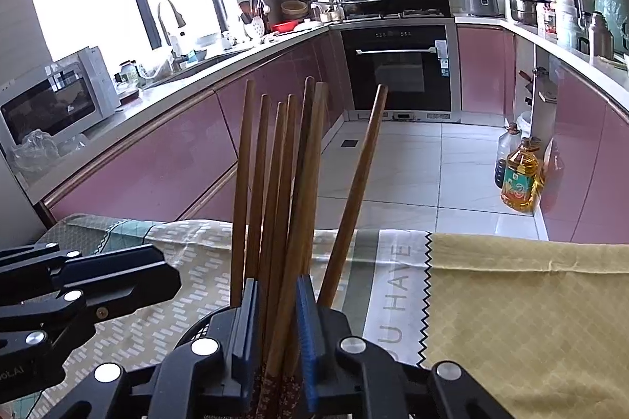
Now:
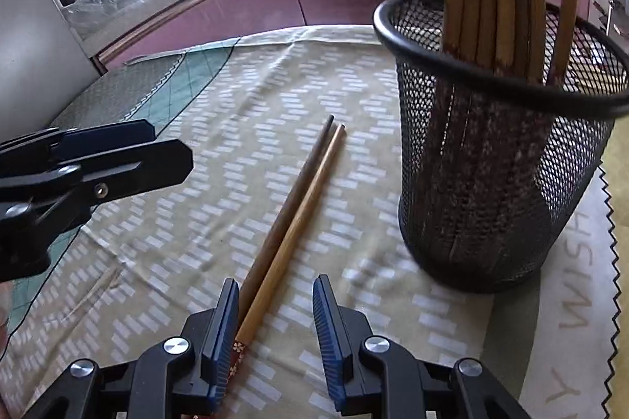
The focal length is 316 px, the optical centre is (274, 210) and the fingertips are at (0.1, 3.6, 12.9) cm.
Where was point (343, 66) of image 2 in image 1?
[221, 275]
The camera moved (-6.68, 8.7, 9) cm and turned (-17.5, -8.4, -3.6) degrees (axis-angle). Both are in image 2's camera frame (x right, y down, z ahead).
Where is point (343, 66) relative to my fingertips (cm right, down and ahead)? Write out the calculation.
Match in image 1: (221, 275)
Lens distortion: too large to triangulate
Depth ~ 24.5 cm
Right of the camera ~ 5.9 cm
Down from the camera ~ -12.3 cm
Offset = (right, down, depth) - fingertips = (5.9, -12.3, 24.5) - (0.1, 3.6, 12.9) = (5.8, -15.9, 11.6) cm
Is that point where the fingertips would close? no
